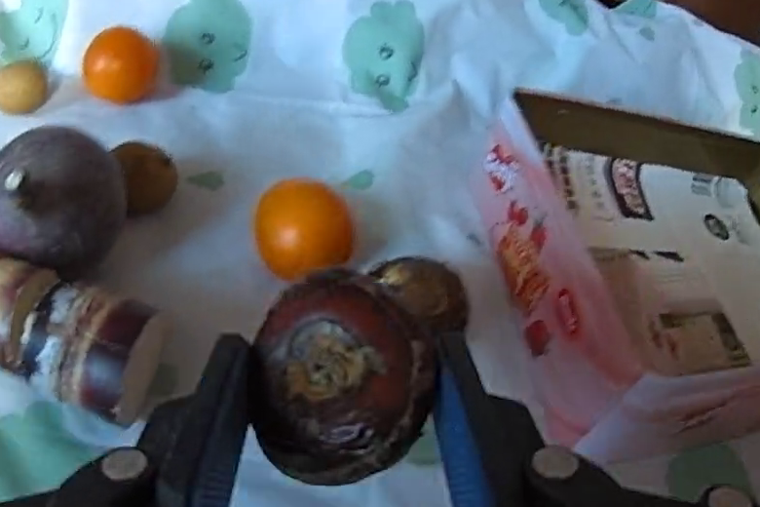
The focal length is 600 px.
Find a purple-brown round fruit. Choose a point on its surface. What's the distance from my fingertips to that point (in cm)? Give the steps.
Where the fingertips would meet: pixel (338, 357), depth ≈ 13.1 cm
Purple-brown round fruit: pixel (343, 389), depth ≈ 10.0 cm
Ahead = object depth - fingertip depth = 10.0 - 13.1 = -3.1 cm
Right of the fingertips ≈ 0.1 cm
Down from the fingertips ≈ -0.2 cm
Total distance = sqrt(ahead^2 + right^2 + down^2) = sqrt((-3.1)^2 + 0.1^2 + (-0.2)^2) = 3.1 cm
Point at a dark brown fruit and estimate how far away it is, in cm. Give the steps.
Location: (148, 165)
Edge pixels: (140, 143), (157, 211)
Apparent span = sqrt((157 - 140)^2 + (211 - 143)^2) = 70 px
True span ≈ 2.6 cm
Depth = focal length * true span / apparent span = 600 * 2.6 / 70 = 22.3 cm
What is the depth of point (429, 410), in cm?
10.3
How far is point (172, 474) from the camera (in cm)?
7.4
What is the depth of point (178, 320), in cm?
18.4
